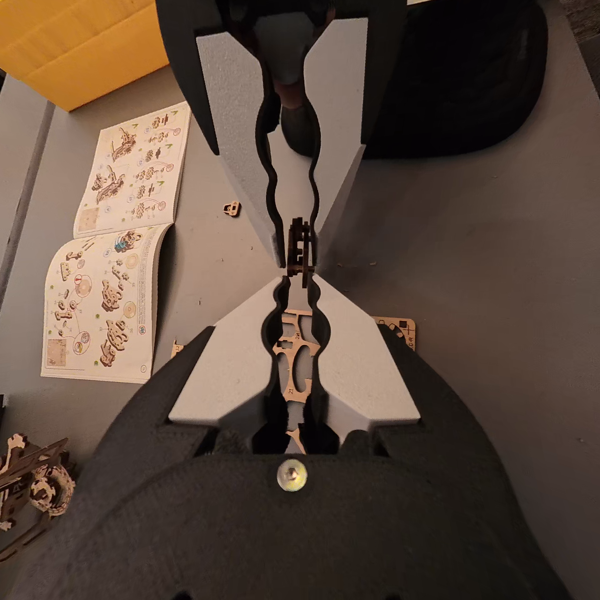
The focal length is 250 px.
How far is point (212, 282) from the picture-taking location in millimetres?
218

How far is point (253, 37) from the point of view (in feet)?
0.369

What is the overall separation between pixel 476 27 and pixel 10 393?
52.0 cm

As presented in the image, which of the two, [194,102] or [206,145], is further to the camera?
[206,145]

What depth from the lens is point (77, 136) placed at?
34.1 cm

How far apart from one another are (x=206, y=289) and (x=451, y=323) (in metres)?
0.188

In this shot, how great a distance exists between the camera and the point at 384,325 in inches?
3.73

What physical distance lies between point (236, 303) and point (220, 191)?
0.114 metres

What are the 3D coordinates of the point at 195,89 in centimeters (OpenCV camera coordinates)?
(-4.5, -8.9, 10.7)

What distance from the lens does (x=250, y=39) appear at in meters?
0.111

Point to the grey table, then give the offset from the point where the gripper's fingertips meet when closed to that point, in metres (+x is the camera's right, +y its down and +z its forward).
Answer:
(471, 259), offset (0.110, -0.011, 0.009)

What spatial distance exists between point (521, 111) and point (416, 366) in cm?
19.4

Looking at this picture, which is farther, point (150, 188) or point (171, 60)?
point (150, 188)

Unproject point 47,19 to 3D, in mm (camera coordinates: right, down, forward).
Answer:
(-259, -289, 259)

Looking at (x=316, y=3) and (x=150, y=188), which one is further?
(x=150, y=188)

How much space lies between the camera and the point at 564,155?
15.9 centimetres

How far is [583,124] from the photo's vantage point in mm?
159

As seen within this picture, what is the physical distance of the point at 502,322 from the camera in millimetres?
149
